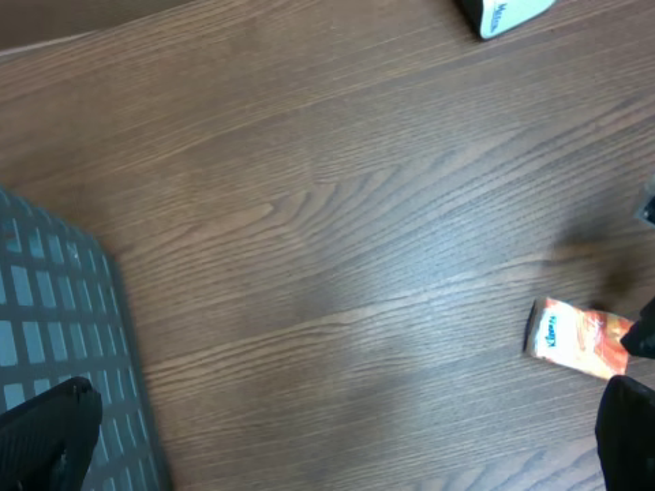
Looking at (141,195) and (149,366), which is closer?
(149,366)

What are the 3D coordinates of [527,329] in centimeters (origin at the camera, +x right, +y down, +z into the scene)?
(18.0, 7.6, 39.5)

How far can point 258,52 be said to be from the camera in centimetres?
47.3

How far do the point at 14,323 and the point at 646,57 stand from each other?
0.57m

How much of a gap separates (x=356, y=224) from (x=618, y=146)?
10.22 inches

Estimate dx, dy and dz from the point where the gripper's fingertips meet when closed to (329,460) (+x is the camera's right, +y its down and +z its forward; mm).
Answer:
(1, 159, 300)

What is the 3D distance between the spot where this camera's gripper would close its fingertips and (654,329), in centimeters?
31.5

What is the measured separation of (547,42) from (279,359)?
1.344ft

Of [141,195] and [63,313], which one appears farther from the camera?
[141,195]

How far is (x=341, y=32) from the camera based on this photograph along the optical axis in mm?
466

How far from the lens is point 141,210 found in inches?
17.94

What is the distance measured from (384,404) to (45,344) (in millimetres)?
270

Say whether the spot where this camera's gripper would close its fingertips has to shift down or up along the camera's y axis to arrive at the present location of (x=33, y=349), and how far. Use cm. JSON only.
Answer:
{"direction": "down", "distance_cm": 2.9}

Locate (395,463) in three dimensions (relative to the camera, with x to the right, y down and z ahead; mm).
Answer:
(60, 193, 389)

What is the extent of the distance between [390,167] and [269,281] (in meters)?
0.16

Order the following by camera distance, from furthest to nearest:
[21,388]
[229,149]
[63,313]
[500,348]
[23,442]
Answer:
1. [229,149]
2. [500,348]
3. [63,313]
4. [21,388]
5. [23,442]

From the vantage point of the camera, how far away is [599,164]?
1.354 feet

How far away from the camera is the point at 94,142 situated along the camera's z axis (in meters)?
0.48

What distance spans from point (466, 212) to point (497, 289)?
78 mm

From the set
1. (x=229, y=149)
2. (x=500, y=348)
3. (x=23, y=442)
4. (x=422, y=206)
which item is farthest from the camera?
(x=229, y=149)

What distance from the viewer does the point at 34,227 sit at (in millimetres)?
312

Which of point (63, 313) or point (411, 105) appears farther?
point (411, 105)

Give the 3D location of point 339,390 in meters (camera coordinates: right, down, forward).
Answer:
(0.011, 0.133, 0.405)

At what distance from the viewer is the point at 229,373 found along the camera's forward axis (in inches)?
16.47

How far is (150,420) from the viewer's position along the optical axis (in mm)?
408

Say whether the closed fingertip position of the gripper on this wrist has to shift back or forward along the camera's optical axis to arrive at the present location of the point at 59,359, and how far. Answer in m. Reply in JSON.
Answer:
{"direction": "forward", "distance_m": 0.193}

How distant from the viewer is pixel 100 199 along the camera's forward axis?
1.519 feet
